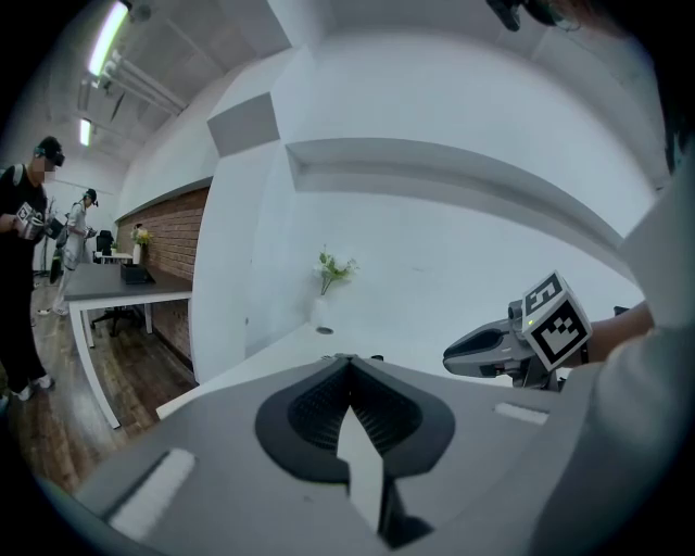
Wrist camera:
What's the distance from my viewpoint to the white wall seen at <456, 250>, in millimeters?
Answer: 567
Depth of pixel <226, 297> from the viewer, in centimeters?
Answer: 57
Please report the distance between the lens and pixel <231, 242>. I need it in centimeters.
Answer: 56
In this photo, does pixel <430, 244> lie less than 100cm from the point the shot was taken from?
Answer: Yes.
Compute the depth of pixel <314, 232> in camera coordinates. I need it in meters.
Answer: 0.68
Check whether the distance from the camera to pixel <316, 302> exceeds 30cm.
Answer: Yes.
